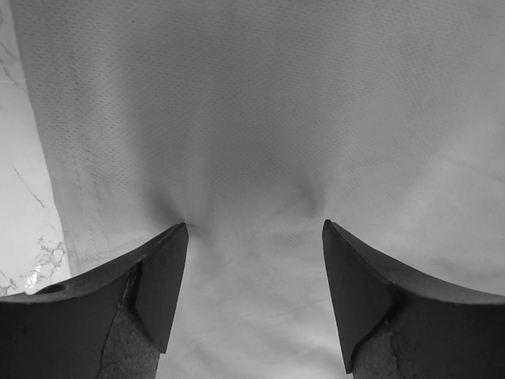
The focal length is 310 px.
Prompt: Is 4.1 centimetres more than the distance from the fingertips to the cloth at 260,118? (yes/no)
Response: no

